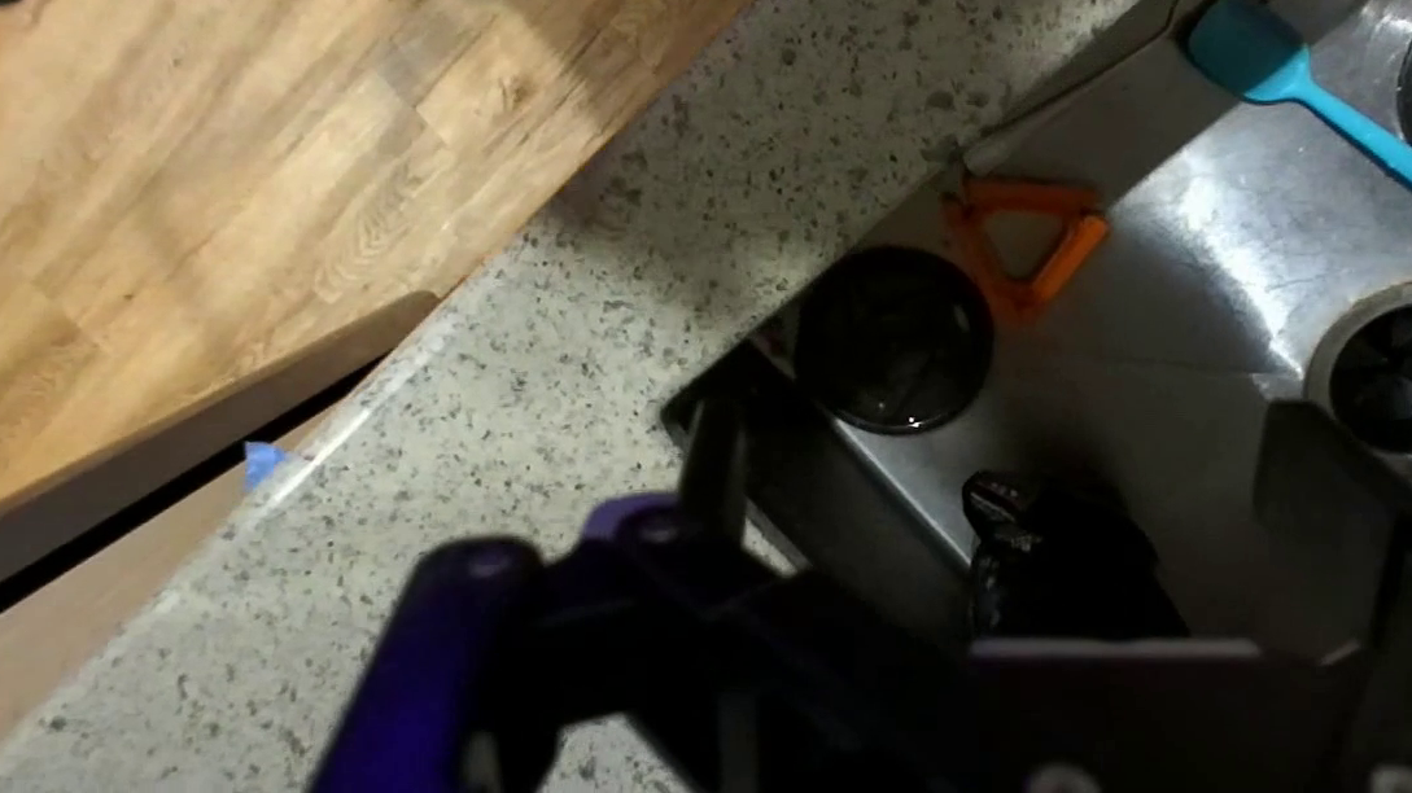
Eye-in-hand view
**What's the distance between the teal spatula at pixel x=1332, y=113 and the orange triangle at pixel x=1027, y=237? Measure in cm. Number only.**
15.9

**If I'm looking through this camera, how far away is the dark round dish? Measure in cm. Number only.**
52.7

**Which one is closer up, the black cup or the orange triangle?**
black cup

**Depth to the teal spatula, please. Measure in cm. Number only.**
47.4

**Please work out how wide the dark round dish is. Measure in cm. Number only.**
11.0

